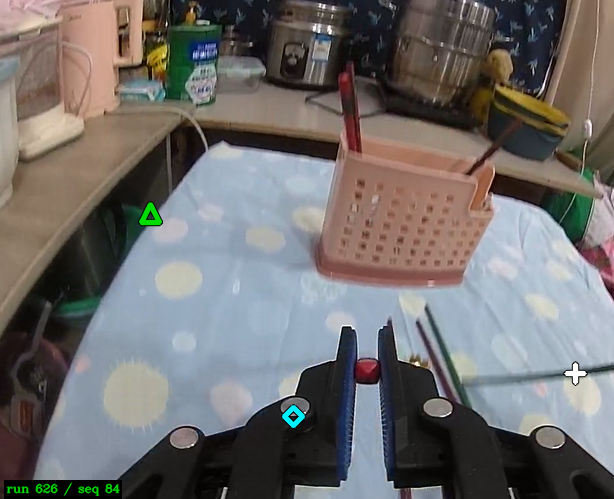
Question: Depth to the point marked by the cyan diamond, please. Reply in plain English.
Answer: Looks like 7.8 centimeters.

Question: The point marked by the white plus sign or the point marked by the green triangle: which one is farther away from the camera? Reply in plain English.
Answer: The point marked by the green triangle is deeper.

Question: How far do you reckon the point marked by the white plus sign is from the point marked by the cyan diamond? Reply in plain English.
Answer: I'd say 38.5 centimeters.

